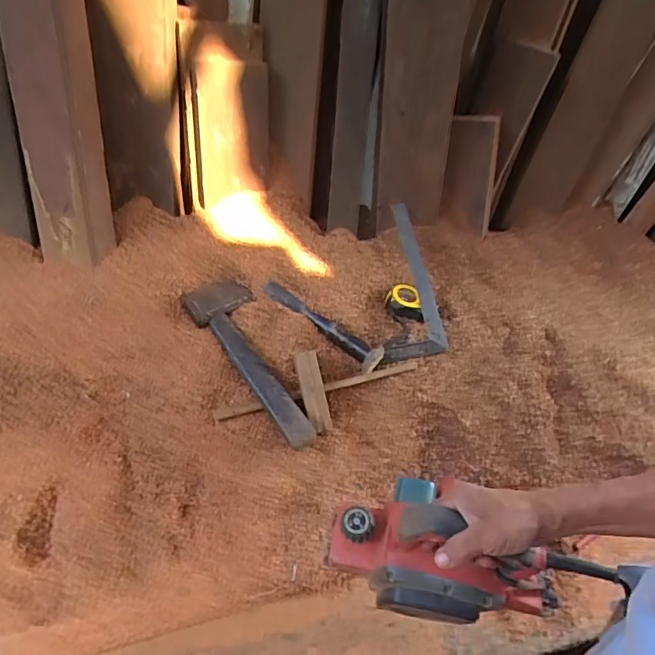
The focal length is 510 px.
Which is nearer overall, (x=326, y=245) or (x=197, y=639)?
(x=197, y=639)

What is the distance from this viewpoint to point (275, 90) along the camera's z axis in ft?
2.826

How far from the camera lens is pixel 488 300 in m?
0.985

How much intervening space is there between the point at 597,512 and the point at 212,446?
1.743 feet

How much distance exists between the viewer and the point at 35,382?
32.20 inches

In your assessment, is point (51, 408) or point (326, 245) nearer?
point (51, 408)

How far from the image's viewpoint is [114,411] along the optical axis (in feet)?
2.712

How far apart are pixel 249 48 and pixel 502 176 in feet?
2.021

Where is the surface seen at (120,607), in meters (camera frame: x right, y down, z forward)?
(-0.279, 0.377, 0.681)

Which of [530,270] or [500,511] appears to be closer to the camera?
[500,511]

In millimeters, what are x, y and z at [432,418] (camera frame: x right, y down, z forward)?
(175, 153, 847)

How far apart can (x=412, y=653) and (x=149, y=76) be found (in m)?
0.915

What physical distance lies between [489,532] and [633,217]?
1.061 m

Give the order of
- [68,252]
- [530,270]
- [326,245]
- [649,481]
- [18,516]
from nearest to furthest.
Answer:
[649,481]
[18,516]
[68,252]
[326,245]
[530,270]

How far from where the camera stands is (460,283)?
3.316ft

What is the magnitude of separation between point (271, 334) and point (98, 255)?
0.324 meters

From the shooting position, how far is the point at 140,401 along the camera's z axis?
823 millimetres

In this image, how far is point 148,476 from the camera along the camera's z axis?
2.592 ft

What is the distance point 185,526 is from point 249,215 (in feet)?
1.787

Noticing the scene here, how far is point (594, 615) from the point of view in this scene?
0.712m

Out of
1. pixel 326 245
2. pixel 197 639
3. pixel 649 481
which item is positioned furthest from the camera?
pixel 326 245

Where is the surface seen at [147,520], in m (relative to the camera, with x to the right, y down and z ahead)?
(-0.270, 0.289, 0.761)

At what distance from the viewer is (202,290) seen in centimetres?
86.5
